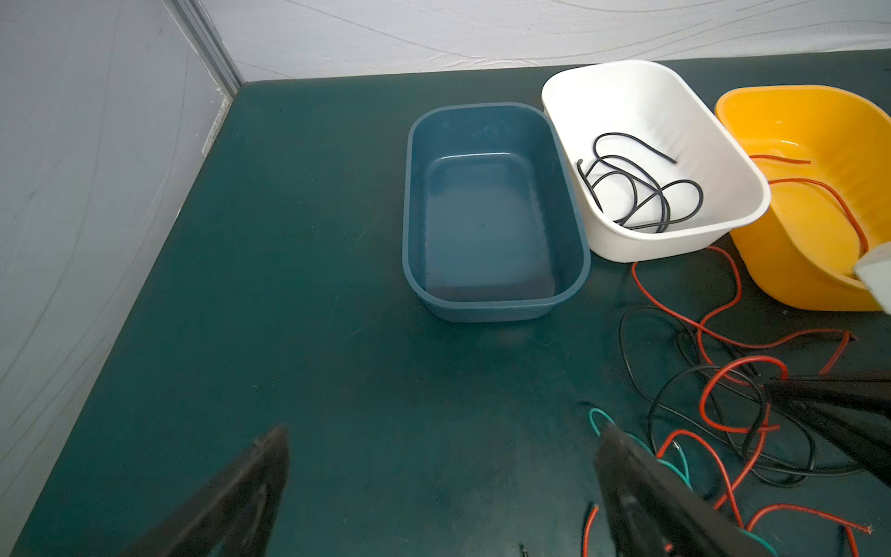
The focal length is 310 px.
> What forward advance puts the fingertips level with the blue bin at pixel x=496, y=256?
A: 0.25 m
B: 0.12 m
A
> Left or right: which way must the jaws travel to line up with the blue bin?
A: right
B: left
A
